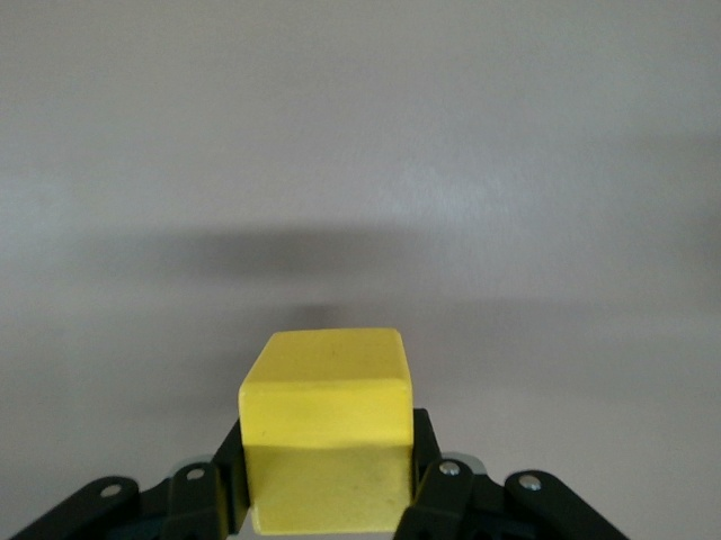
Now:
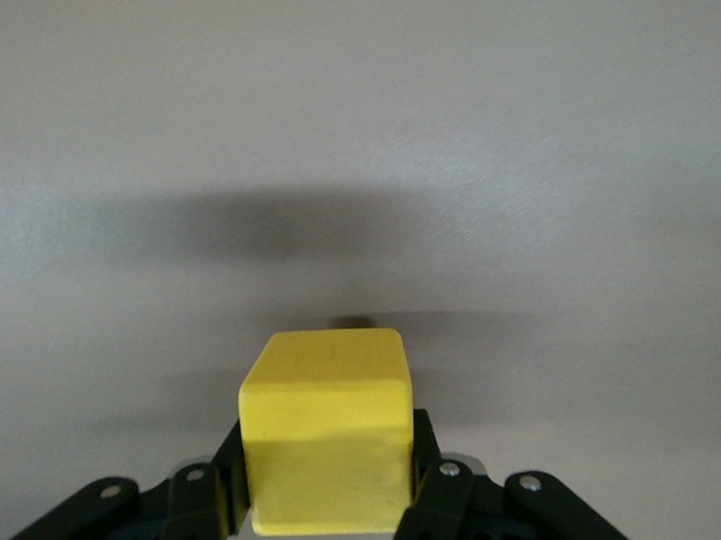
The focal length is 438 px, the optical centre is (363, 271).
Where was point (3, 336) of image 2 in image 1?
[145, 203]
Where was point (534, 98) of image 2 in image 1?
[548, 41]
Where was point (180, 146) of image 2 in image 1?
[289, 66]
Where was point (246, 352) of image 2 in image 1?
[326, 222]
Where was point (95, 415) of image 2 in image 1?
[207, 268]
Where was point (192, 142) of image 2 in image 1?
[298, 63]
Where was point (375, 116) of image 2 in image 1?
[432, 50]
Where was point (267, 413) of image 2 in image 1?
moved
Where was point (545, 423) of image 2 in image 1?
[549, 288]
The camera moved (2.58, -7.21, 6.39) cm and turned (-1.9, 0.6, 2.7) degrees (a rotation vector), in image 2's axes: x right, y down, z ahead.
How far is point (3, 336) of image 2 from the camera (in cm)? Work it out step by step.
In image 1: (145, 203)
Lens distortion: small
Corrected for the turn = (145, 203) rotated by (1.9, -0.6, -2.7) degrees = (135, 198)
Parallax in y = 198 - 336 = -138 px
Pixels from centre = 198 - 271 = -73 px
Depth = (focal length × move down - pixels from centre × move ahead) / parallax = (438 × (-7.21) - (-73) × 6.39) / (-138) = (-3157.98 - (-466.47)) / (-138) = -2691.51 / (-138) = 19.5 cm
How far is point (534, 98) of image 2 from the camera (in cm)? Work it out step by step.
In image 1: (548, 41)
Lens distortion: small
Corrected for the turn = (548, 41) rotated by (1.9, -0.6, -2.7) degrees = (534, 15)
Parallax in y = 15 - 98 = -83 px
Pixels from centre = 15 - 271 = -256 px
Depth = (focal length × move down - pixels from centre × move ahead) / parallax = (438 × (-7.21) - (-256) × 6.39) / (-83) = (-3157.98 - (-1635.84)) / (-83) = -1522.14 / (-83) = 18.3 cm
